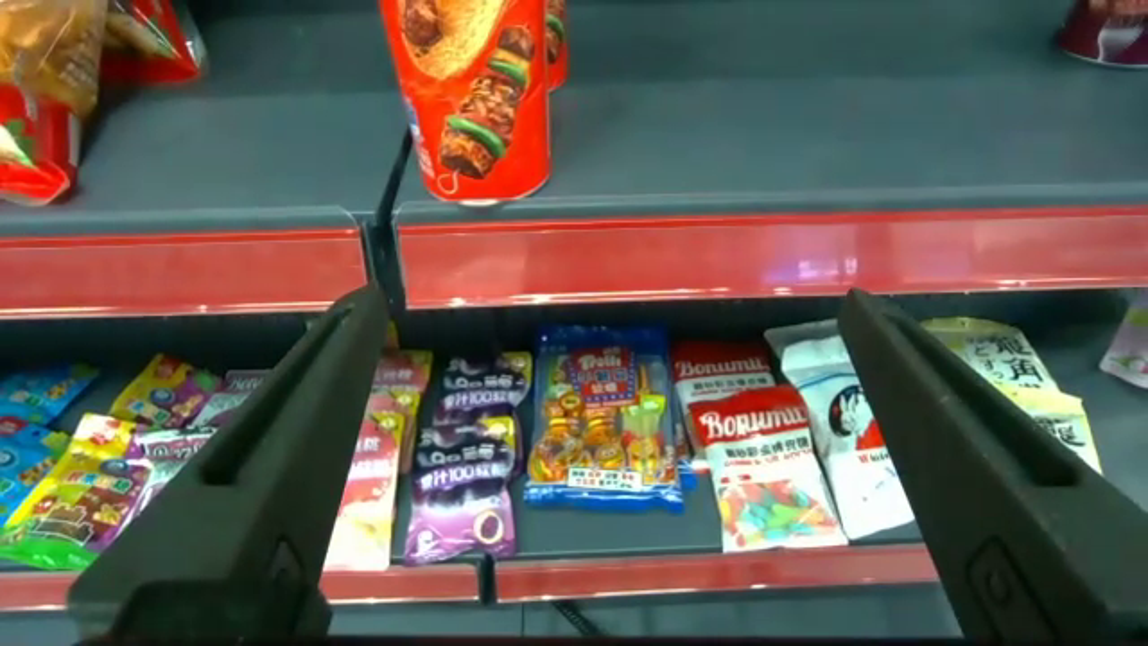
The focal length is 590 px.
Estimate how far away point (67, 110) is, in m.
0.323
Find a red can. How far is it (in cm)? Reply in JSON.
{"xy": [469, 43], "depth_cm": 22.3}
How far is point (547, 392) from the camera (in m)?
0.648
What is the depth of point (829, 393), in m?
0.635
